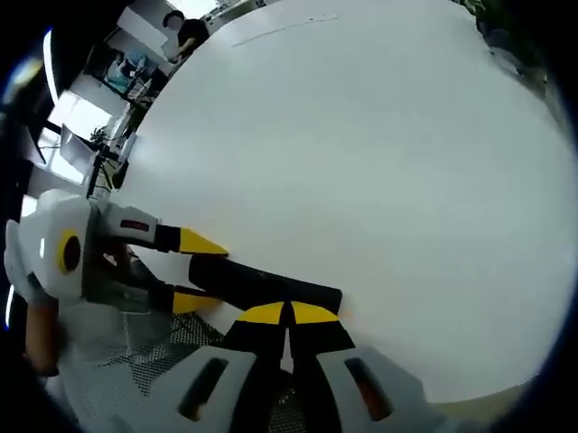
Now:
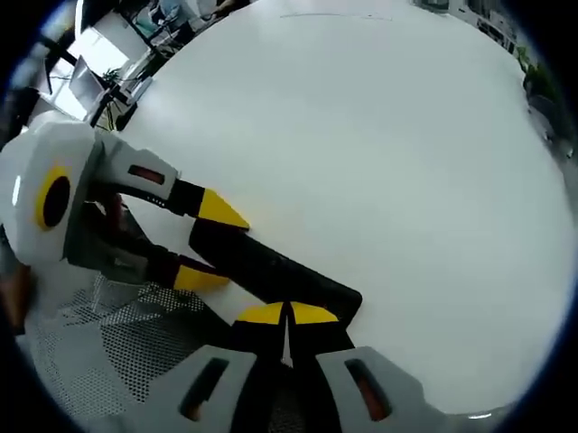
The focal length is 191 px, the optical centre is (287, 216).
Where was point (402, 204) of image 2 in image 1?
[364, 194]
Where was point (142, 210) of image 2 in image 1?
[147, 256]
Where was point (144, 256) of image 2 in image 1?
[146, 289]
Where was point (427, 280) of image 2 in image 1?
[412, 265]
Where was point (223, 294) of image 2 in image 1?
[222, 315]
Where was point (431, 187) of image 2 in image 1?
[393, 167]
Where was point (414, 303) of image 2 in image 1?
[402, 292]
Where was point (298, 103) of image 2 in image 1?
[255, 128]
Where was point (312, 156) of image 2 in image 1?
[272, 174]
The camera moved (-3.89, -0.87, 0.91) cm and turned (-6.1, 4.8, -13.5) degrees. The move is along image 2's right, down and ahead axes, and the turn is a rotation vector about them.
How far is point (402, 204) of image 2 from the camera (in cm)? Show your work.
Same point in image 1: (364, 194)
Lens distortion: too large to triangulate
Depth ≈ 13.1 cm
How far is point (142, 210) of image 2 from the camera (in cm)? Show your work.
Same point in image 1: (147, 256)
Lens distortion: too large to triangulate
Depth ≈ 21.6 cm
